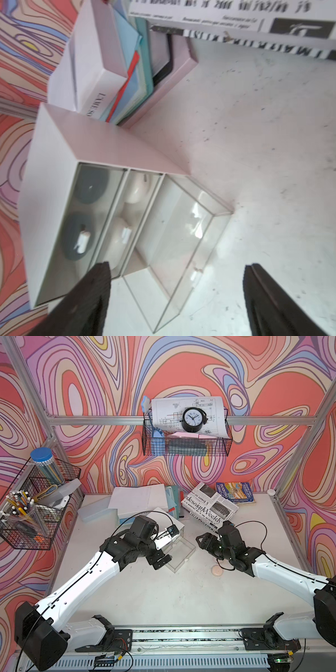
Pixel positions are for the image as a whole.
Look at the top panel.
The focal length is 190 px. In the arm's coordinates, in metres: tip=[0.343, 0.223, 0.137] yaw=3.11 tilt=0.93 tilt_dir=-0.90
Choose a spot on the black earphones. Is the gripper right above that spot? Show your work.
Black earphones: at (88, 186)
Where the gripper would land: (264, 243)
Offset right in the image ~ -0.112 m
Offset up in the image ~ 0.048 m
Image right, in the arm's axes = (cos(yaw), sin(yaw)) = (cos(3.11), sin(3.11)) = (-1.000, 0.032)
Image up, in the arm's axes = (-sin(yaw), cos(yaw)) = (-0.032, -1.000)
Move = offset right * image right + offset up * image up = -0.112 * (-1.000, 0.032) + 0.048 * (-0.032, -1.000) = (0.110, -0.052) m
Target = tip + move = (0.343, 0.223) + (0.110, -0.052) = (0.453, 0.171) m
Length of the move = sqrt(0.110**2 + (-0.052)**2) = 0.122 m
Lined up (within 0.02 m)? 0.122 >= 0.02, so no
